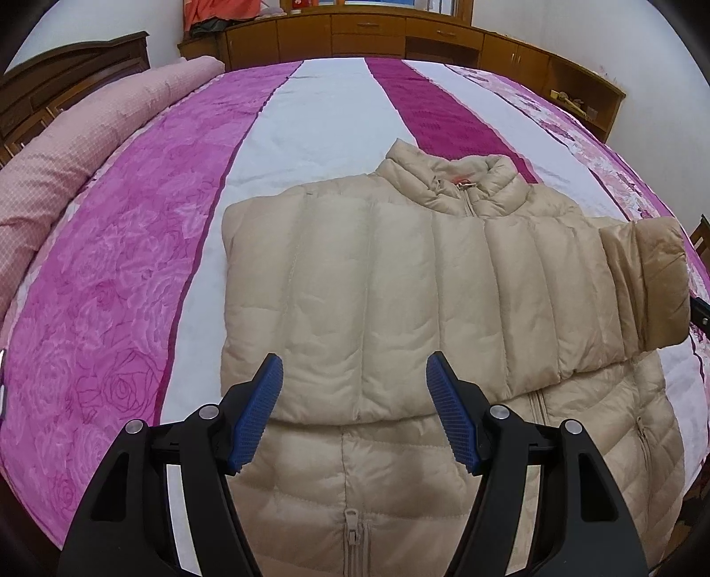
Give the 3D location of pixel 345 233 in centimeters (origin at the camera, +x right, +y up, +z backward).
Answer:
(-0.5, 3.9, -18.3)

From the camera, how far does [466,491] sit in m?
0.120

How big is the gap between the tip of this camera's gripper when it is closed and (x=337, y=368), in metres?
0.025

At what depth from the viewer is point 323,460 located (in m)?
0.136

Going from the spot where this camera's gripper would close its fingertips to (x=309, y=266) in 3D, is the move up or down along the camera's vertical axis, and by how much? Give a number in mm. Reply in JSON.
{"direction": "up", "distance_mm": 50}

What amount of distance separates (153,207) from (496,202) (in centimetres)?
44.4

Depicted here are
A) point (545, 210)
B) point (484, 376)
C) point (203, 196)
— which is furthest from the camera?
point (203, 196)

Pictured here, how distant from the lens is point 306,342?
15.7 cm

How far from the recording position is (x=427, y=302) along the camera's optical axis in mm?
171

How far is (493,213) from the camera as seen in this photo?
10.10 inches

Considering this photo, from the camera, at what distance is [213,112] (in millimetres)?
514

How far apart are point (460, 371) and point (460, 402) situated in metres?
0.079

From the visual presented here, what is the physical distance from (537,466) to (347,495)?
0.123 metres

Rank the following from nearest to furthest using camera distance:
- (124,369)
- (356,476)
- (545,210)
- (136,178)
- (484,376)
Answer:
(356,476), (484,376), (124,369), (545,210), (136,178)

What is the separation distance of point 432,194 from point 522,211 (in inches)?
4.26

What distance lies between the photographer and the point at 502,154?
363 millimetres

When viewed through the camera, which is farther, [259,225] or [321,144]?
[321,144]

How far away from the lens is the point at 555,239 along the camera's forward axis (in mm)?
188

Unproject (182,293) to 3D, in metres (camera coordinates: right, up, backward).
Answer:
(-0.162, -0.002, -0.226)

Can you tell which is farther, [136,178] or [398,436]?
[136,178]

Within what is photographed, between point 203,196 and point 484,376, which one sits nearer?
point 484,376

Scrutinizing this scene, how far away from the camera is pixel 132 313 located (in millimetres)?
212

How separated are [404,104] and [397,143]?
29.3cm

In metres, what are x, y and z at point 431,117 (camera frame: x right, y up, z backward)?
(0.149, 0.330, -0.433)

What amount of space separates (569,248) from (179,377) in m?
0.346

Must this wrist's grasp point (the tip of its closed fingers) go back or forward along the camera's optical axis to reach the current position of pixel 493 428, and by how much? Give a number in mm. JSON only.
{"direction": "back", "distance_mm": 64}

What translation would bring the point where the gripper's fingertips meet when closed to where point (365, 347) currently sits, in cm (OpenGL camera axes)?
(0.8, 0.2, -2.7)
